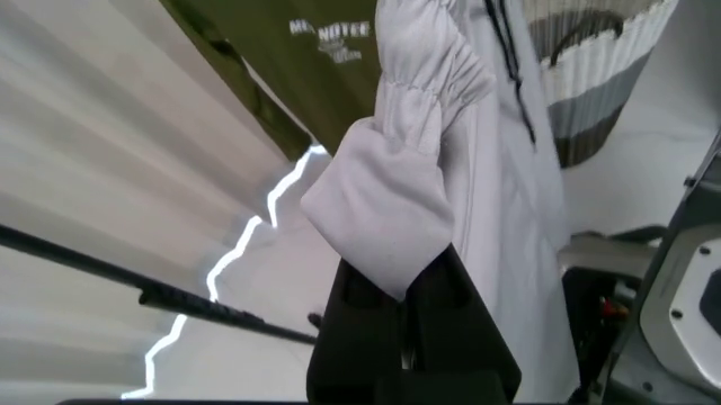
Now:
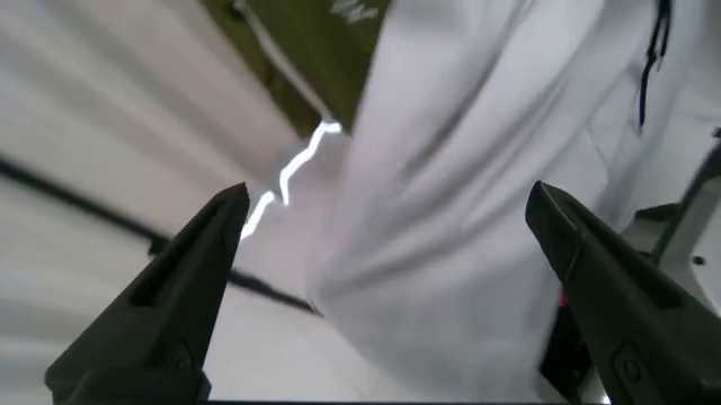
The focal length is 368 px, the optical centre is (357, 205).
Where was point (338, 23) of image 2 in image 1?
[326, 61]
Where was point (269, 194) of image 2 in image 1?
[256, 217]
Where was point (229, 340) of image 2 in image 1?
[220, 368]
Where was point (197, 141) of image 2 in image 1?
[184, 168]
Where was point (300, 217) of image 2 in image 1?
[290, 240]
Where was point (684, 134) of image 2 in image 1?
[659, 153]
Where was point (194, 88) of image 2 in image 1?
[179, 116]
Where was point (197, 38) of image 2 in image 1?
[182, 67]
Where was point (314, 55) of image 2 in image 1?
[301, 91]
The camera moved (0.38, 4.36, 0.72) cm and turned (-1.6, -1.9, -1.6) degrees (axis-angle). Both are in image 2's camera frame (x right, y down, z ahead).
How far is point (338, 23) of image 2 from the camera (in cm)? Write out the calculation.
Match in image 1: (326, 61)
Lens distortion: small
With the camera's turn undone = (326, 61) rotated by (1.6, 1.9, 1.6) degrees = (342, 49)
Shift in y = 49 - 23 = 26 px
Pixels from centre = 49 - 205 = -156 px
Depth = (focal length * move down - pixels from centre * move ahead) / shift = (368 * 4.36 - (-156) * 0.72) / 26 = (1604.48 - (-112.32)) / 26 = 1716.8 / 26 = 66.0 cm
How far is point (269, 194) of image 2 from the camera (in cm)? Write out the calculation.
Match in image 1: (256, 217)
Lens distortion: small
With the camera's turn undone = (256, 217) rotated by (1.6, 1.9, 1.6) degrees = (269, 204)
Shift in y = 204 - 194 = 10 px
Pixels from centre = 204 - 205 = -1 px
Depth = (focal length * move down - pixels from centre * move ahead) / shift = (368 * 4.36 - (-1) * 0.72) / 10 = (1604.48 - (-0.72)) / 10 = 1605.2 / 10 = 160.5 cm
